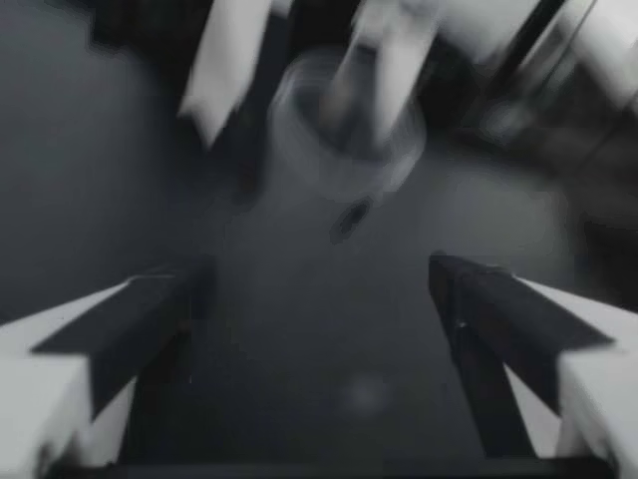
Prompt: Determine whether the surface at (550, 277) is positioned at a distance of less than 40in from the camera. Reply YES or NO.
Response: YES

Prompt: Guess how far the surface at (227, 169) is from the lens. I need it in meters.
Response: 0.45

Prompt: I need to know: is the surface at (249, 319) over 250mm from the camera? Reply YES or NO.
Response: YES

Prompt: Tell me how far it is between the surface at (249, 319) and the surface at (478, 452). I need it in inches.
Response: 6

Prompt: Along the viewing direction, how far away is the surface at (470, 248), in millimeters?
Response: 503

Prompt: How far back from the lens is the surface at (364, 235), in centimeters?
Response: 46

